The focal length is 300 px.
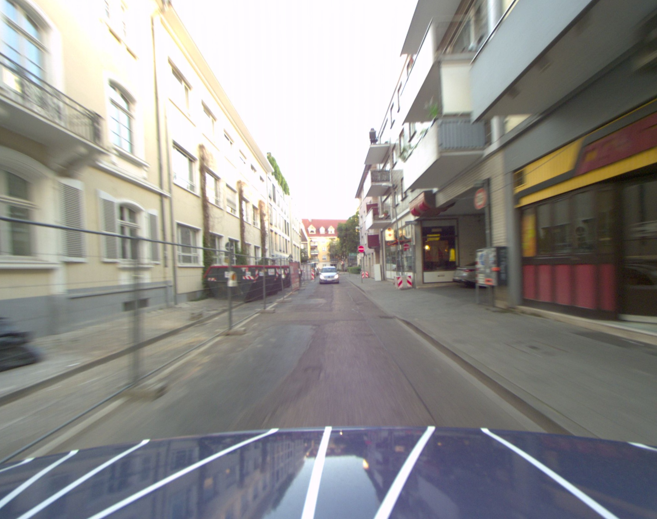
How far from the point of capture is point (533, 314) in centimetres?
715

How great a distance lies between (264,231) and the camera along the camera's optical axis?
3191cm

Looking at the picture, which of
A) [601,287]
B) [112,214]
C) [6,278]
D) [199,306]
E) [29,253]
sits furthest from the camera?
[199,306]

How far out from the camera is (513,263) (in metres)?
7.74

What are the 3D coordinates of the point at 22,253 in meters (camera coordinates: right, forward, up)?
(-7.48, 7.46, 0.13)

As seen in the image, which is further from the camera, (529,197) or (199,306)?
(199,306)

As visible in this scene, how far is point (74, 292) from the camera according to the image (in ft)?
27.1

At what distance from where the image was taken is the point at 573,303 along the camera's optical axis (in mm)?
5987

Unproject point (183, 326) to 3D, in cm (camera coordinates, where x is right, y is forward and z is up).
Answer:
(-460, 955, -214)

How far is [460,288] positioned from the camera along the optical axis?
16.0 m

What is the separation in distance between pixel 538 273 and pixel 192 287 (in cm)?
1467

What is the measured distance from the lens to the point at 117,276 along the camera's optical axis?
32.6ft

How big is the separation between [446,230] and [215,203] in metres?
14.4

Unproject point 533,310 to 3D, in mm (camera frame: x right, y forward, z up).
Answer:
(4863, 7153, -1208)

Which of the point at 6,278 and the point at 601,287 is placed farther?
the point at 6,278

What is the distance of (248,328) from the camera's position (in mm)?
8567

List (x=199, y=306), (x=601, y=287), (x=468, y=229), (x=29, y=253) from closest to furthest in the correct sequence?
(x=601, y=287), (x=29, y=253), (x=199, y=306), (x=468, y=229)

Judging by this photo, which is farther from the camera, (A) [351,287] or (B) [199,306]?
(A) [351,287]

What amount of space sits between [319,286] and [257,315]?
15.0 m

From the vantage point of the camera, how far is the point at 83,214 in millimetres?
8740

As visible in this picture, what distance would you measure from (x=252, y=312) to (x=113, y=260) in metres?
4.98

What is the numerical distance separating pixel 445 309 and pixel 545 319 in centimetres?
367

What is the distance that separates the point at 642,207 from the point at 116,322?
13.5 meters
